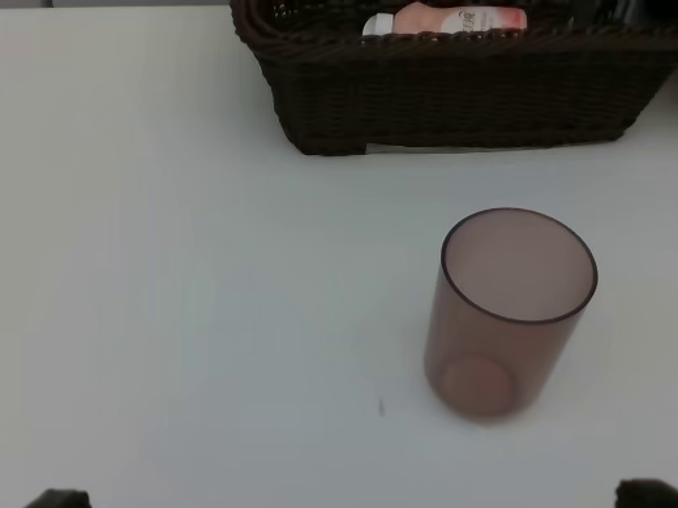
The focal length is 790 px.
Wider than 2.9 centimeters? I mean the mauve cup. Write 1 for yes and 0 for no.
1
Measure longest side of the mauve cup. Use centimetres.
~10.3 centimeters.
